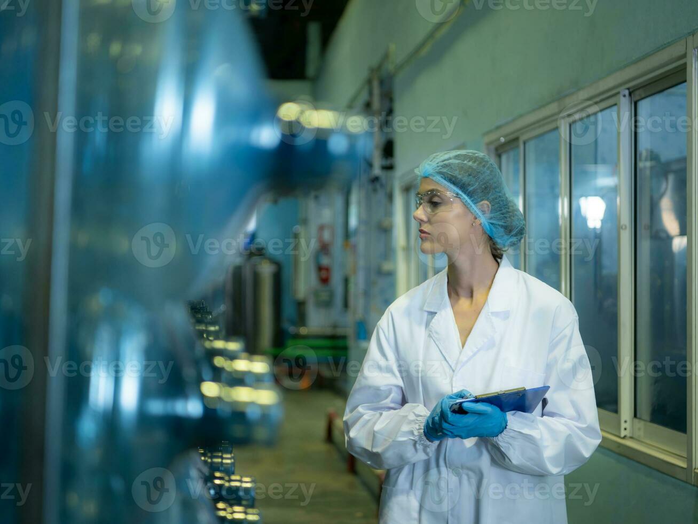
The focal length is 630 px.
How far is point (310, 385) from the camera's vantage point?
7.40 metres

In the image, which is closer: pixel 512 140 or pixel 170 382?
pixel 170 382

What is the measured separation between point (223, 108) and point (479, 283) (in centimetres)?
186

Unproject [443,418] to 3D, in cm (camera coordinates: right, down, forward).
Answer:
(17, 28, 114)

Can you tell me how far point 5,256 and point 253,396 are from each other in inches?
125

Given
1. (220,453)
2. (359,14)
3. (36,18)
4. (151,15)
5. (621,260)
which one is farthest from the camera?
(359,14)

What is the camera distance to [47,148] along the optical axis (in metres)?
0.67

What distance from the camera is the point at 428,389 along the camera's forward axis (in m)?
1.30

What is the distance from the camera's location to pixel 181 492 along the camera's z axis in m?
1.38

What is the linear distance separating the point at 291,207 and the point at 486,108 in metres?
4.39

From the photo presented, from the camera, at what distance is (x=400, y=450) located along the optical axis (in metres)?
1.23

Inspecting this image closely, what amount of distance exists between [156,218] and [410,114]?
335 centimetres

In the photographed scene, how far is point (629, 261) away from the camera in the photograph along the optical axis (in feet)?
6.52

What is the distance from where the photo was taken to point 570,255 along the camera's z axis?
236cm

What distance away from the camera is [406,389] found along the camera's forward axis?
1.34 meters

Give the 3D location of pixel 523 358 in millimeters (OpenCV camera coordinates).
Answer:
(348, 193, 1269)

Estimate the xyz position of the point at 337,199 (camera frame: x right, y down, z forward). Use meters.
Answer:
(-0.12, -0.67, 6.76)

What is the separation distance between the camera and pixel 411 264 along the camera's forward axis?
4447 mm

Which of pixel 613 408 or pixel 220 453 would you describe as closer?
pixel 220 453

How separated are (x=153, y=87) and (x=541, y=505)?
1.12 meters

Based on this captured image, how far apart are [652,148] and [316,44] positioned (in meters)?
5.90

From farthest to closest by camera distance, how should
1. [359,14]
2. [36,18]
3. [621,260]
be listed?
1. [359,14]
2. [621,260]
3. [36,18]

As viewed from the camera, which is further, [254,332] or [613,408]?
[254,332]
